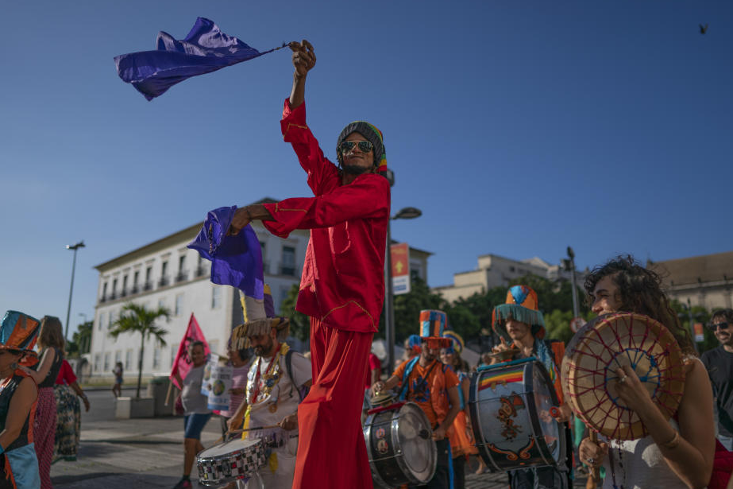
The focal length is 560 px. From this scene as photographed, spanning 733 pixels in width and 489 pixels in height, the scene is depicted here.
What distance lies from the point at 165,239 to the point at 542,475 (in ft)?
180

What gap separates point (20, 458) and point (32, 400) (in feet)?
1.32

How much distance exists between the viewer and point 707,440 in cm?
215

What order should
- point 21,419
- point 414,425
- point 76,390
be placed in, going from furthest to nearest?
point 76,390 → point 414,425 → point 21,419

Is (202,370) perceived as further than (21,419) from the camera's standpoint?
Yes

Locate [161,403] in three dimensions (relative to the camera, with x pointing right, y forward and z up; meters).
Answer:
(-6.86, 18.77, -5.32)

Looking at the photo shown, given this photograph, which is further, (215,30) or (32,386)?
(32,386)

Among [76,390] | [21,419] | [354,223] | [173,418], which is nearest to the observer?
[354,223]

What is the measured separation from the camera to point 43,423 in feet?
20.2

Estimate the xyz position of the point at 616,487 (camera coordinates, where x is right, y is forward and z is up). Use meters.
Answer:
(1.05, 2.37, -1.02)

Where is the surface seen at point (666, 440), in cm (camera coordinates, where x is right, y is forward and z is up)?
(110, 208, -72)

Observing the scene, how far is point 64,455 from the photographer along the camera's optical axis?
729 cm

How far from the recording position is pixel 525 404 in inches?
167

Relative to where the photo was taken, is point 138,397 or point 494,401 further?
point 138,397

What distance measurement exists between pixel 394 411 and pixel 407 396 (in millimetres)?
1294

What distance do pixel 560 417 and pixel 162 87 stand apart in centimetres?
358

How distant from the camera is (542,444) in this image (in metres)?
4.13

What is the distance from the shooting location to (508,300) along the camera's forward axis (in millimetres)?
5815

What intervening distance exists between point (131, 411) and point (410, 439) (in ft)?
50.0

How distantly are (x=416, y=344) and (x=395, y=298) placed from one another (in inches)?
1190

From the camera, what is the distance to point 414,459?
513cm

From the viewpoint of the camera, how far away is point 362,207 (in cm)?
274

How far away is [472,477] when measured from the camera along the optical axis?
8893 mm
